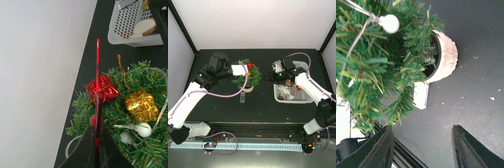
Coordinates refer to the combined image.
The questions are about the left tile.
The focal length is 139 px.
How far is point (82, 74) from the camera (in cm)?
65.1
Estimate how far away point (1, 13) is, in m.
0.441
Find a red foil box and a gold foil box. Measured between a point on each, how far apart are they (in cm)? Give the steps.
Red foil box: pixel (104, 88), depth: about 17.4 cm
Gold foil box: pixel (141, 103), depth: about 16.1 cm
Difference across the image: about 4.7 cm
Depth difference = 17.4 - 16.1 = 1.3 cm
Distance = sqrt(difference across the image^2 + depth difference^2) = sqrt(4.7^2 + 1.3^2) = 4.9 cm
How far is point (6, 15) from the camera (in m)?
0.452
